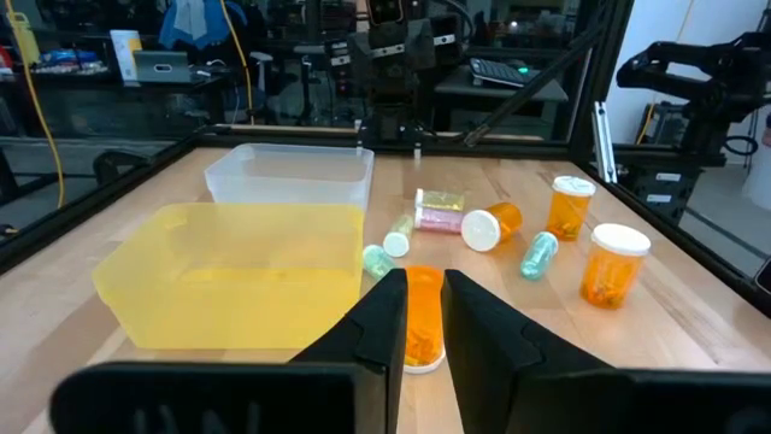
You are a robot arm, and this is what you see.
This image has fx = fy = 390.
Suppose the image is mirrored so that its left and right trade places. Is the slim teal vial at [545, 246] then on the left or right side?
Left
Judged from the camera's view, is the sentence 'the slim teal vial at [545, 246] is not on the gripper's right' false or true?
False
